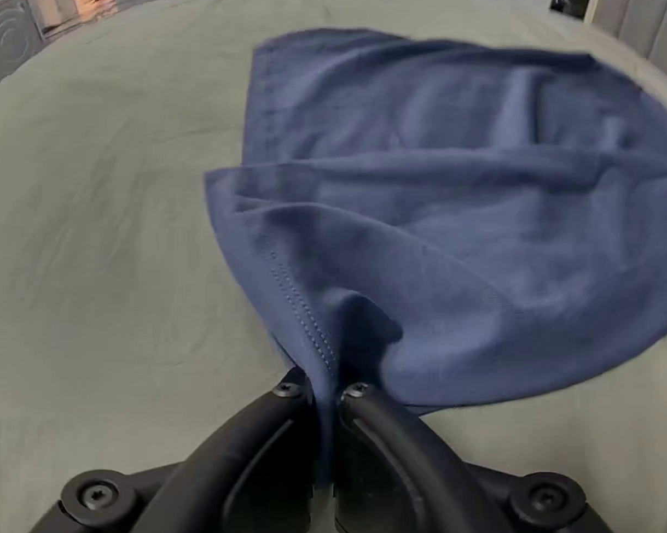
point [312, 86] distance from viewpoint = 191 mm.
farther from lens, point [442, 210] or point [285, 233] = Point [442, 210].
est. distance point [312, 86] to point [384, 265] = 144 mm.
